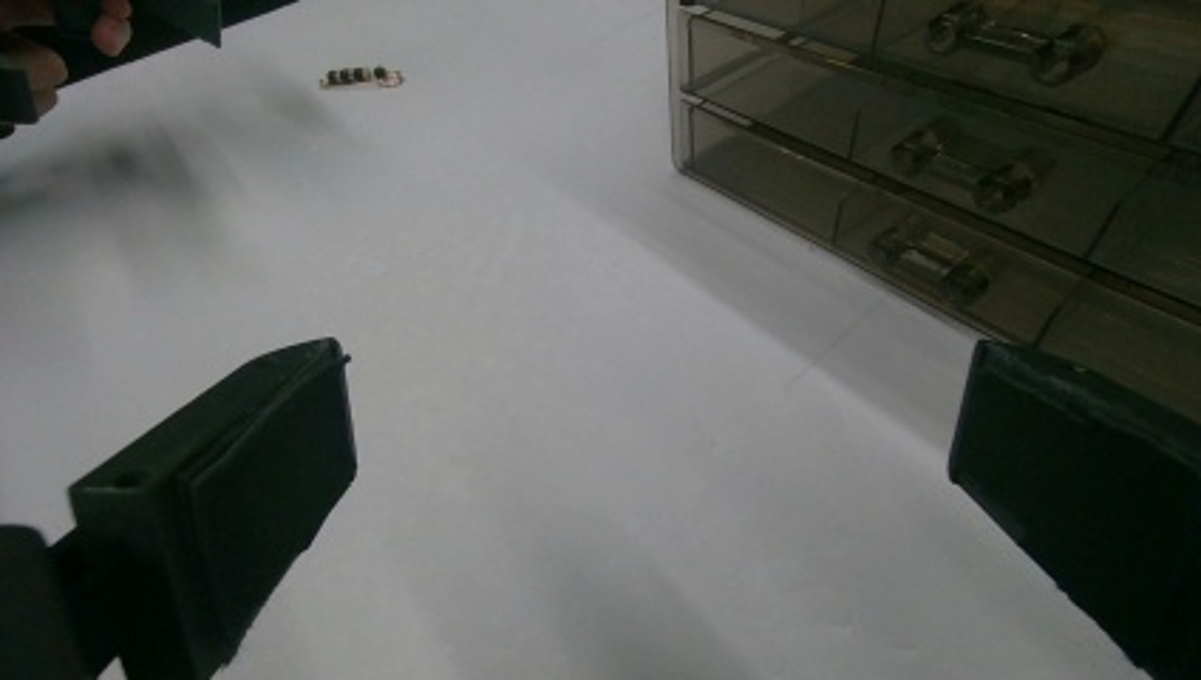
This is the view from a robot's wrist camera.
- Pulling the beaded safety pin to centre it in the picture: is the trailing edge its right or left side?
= left
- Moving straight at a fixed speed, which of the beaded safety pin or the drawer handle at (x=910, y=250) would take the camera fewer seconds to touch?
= the drawer handle
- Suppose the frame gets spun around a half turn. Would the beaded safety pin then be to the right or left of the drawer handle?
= right
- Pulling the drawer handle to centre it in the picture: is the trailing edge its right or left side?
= right
